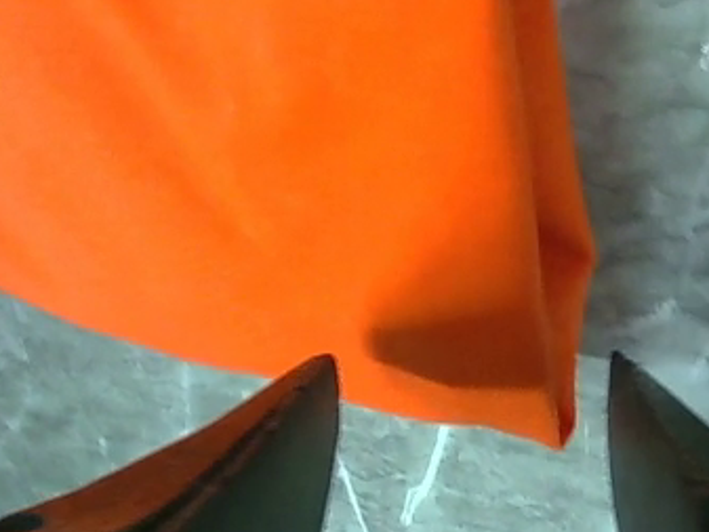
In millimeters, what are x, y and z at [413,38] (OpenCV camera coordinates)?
(9, -34, 126)

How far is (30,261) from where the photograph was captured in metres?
0.216

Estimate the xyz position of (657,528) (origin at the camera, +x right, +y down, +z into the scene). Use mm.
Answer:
(35, 31, 91)

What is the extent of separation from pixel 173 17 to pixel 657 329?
0.107 m

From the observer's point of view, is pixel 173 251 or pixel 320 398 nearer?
pixel 320 398

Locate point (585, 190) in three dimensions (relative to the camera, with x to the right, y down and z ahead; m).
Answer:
(0.043, -0.014, 0.151)

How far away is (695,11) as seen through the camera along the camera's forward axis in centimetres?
12.4

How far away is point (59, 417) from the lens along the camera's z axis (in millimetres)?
323

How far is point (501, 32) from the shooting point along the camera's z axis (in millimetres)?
119

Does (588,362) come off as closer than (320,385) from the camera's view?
No

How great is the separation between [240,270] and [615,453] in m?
0.086

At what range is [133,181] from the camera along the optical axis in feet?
0.588

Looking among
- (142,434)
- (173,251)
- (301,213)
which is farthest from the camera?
(142,434)

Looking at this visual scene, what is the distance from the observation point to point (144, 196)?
0.589 feet

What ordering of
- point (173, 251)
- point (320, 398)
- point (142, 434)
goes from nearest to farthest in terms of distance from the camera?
point (320, 398) < point (173, 251) < point (142, 434)

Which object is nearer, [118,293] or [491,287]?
[491,287]

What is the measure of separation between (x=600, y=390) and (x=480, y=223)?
61 mm

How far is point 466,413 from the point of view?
160mm

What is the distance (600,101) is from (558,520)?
0.372 ft

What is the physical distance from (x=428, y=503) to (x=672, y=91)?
141 millimetres

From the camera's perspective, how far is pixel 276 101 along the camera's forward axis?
0.147 m

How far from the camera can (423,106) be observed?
131mm

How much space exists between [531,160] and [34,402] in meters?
0.252
